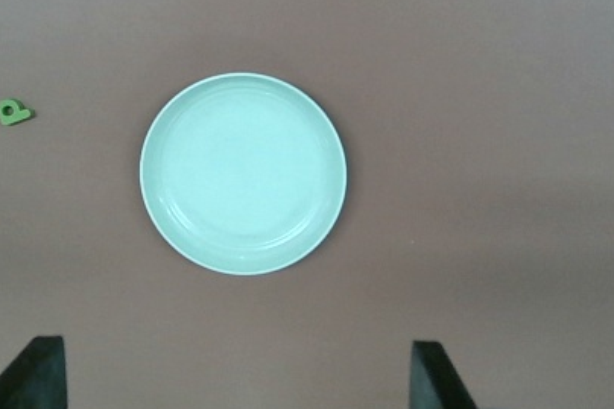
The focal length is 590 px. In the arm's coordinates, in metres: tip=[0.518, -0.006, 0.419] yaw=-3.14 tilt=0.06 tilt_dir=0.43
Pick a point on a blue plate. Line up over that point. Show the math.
Blue plate: at (242, 163)
Spot straight below the gripper: (288, 140)
Gap right in the image ≈ -0.046 m
Gap up in the image ≈ -0.022 m
Image right, in the arm's axes = (cos(yaw), sin(yaw)) = (cos(-3.14), sin(-3.14)) = (-1.000, -0.002)
Image up, in the arm's axes = (-sin(yaw), cos(yaw)) = (0.002, -1.000)
Move = gap right × image right + gap up × image up = -0.046 × (-1.000, -0.002) + (-0.022) × (0.002, -1.000) = (0.046, 0.022) m
Goal = tip + move = (0.518, -0.006) + (0.046, 0.022) = (0.564, 0.016) m
Length of the move = √(0.046² + 0.022²) = 0.051 m
Lined up already (within 0.02 m)? 0.051 ≥ 0.02, so no
